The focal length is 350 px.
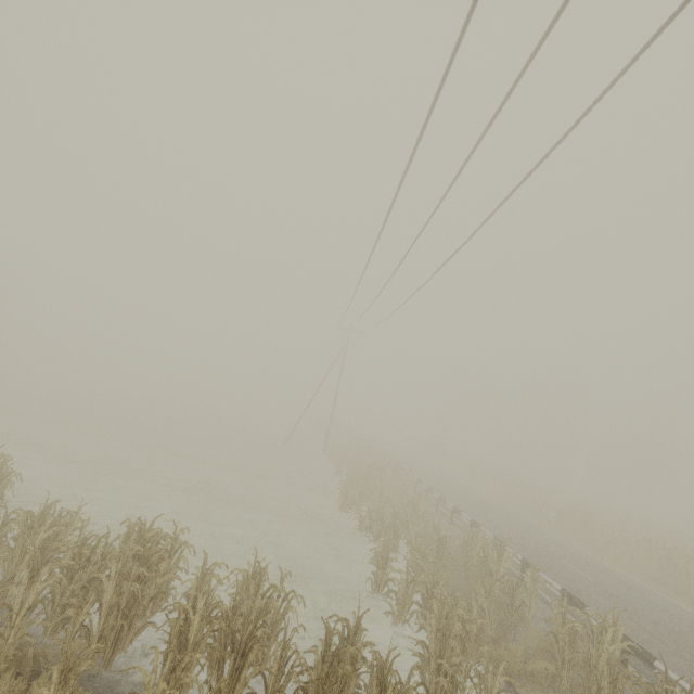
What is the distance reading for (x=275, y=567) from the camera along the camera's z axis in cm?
1140

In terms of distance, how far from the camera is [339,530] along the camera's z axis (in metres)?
16.0

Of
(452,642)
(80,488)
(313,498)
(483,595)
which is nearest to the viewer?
(452,642)

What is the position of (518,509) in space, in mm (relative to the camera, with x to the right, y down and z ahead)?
(13590, 12818, 27438)

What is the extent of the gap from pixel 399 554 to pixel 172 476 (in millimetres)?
11962

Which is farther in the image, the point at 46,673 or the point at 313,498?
the point at 313,498

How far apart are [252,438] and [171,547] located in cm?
2792

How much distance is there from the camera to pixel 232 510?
50.4 feet

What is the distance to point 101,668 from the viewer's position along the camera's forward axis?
226 inches

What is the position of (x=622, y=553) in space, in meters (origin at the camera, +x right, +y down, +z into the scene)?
(15.24, 11.40, 19.16)

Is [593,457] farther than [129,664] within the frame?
Yes

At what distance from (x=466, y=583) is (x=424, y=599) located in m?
3.20

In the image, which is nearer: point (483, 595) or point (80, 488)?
point (483, 595)

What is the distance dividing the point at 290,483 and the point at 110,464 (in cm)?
986

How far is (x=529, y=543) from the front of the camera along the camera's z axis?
56.8 feet

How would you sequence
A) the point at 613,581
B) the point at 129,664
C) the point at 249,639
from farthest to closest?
the point at 613,581 > the point at 129,664 > the point at 249,639

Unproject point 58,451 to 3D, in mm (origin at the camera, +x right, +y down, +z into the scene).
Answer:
(-14444, 5230, 17344)
